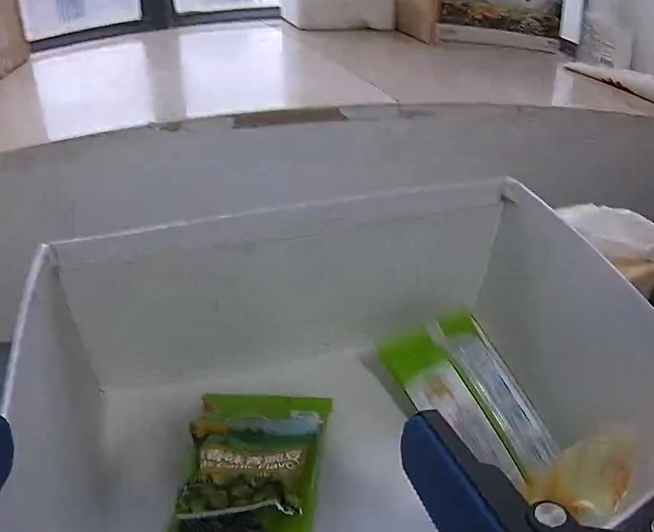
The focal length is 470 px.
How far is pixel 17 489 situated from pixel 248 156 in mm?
290

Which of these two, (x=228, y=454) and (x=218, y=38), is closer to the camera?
(x=228, y=454)

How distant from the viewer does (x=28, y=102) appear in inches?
15.37

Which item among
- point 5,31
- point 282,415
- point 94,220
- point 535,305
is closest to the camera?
point 282,415

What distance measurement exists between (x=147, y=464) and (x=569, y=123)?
49.8cm

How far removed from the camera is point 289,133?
357mm

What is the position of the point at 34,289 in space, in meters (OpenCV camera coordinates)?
(-0.128, 0.010, 0.180)

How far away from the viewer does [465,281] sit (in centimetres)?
32.2

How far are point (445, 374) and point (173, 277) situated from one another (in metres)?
0.175

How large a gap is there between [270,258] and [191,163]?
13.3cm

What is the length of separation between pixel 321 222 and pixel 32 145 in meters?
0.226

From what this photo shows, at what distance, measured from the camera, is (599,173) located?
499mm

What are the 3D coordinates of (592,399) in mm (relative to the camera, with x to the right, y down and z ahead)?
(160, 73, 237)

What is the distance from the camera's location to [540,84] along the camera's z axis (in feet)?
1.666

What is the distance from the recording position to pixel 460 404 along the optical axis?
268 mm

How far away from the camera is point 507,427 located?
259 millimetres

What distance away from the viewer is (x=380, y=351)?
0.312 metres

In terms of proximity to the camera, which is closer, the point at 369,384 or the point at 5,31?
the point at 369,384

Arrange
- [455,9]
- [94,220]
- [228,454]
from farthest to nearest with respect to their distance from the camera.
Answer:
[455,9]
[94,220]
[228,454]

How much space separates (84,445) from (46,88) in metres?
0.417

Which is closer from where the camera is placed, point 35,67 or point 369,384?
point 369,384

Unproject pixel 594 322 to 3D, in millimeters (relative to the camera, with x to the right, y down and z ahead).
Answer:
(154, 29, 236)

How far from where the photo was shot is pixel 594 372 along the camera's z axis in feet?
0.776
